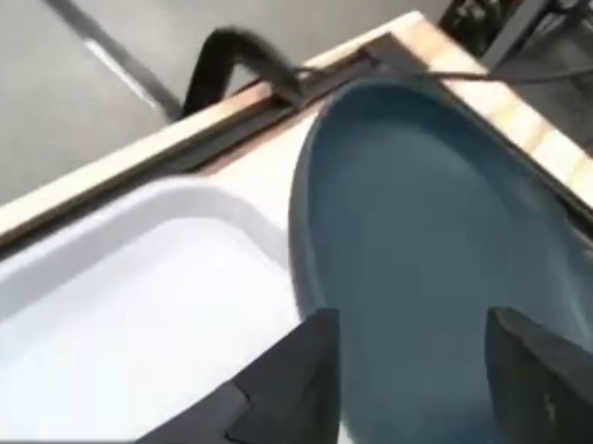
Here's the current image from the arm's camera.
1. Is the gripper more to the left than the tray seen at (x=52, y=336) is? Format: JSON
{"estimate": false}
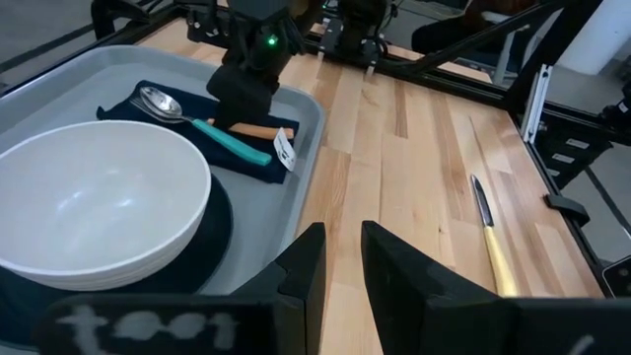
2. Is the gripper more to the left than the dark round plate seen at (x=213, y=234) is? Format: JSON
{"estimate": false}
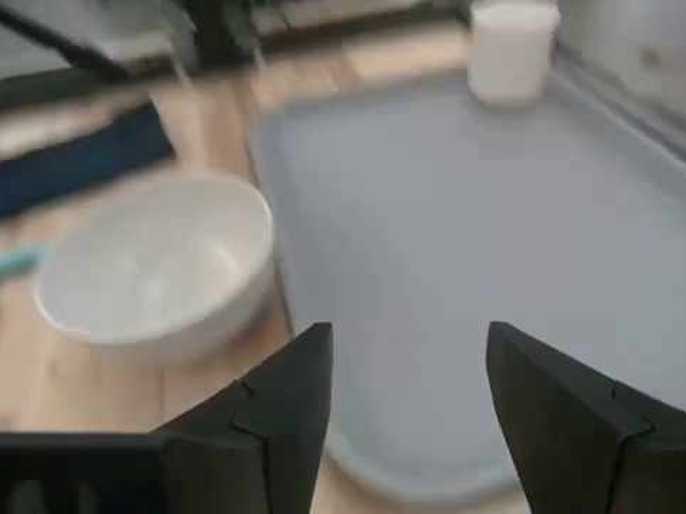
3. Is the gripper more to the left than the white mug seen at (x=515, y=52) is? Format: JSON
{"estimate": true}
